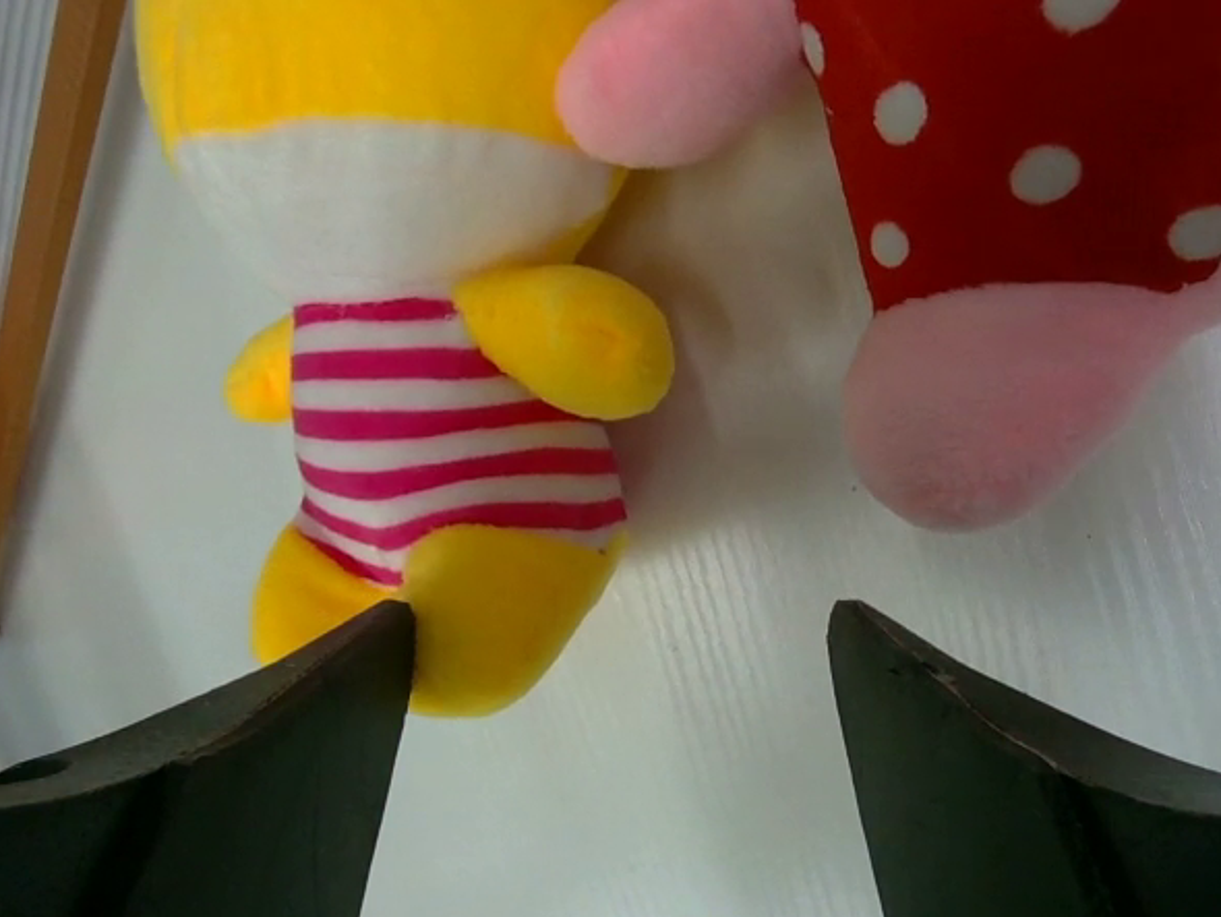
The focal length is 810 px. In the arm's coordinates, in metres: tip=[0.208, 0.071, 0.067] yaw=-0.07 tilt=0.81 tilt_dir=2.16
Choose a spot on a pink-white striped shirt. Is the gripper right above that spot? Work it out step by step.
Pink-white striped shirt: pixel (419, 439)
Going straight down, the gripper lands at: (754, 535)
Offset right in the image ~ -0.041 m
Offset up in the image ~ 0.029 m
Image right, in the arm's axes = (cos(yaw), sin(yaw)) = (cos(-0.07), sin(-0.07)) = (0.998, -0.070)
Image up, in the arm's axes = (-sin(yaw), cos(yaw)) = (0.070, 0.998)
Move = offset right * image right + offset up * image up = -0.041 * (0.998, -0.070) + 0.029 * (0.070, 0.998) = (-0.039, 0.032) m
Goal = tip + move = (0.208, 0.071) + (-0.039, 0.032) = (0.169, 0.103) m
Length of the move = sqrt((-0.039)**2 + 0.032**2) = 0.050 m
Lined up (within 0.02 m)? 0.050 >= 0.02, so no
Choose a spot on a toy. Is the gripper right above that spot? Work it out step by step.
Toy: pixel (377, 145)
Going straight down, the gripper lands at: (754, 535)
Offset right in the image ~ -0.036 m
Offset up in the image ~ 0.080 m
Image right, in the arm's axes = (cos(yaw), sin(yaw)) = (cos(-0.07), sin(-0.07)) = (0.998, -0.070)
Image up, in the arm's axes = (-sin(yaw), cos(yaw)) = (0.070, 0.998)
Move = offset right * image right + offset up * image up = -0.036 * (0.998, -0.070) + 0.080 * (0.070, 0.998) = (-0.030, 0.082) m
Goal = tip + move = (0.208, 0.071) + (-0.030, 0.082) = (0.178, 0.153) m
Length of the move = sqrt((-0.030)**2 + 0.082**2) = 0.087 m
Lined up (within 0.02 m)? 0.087 >= 0.02, so no
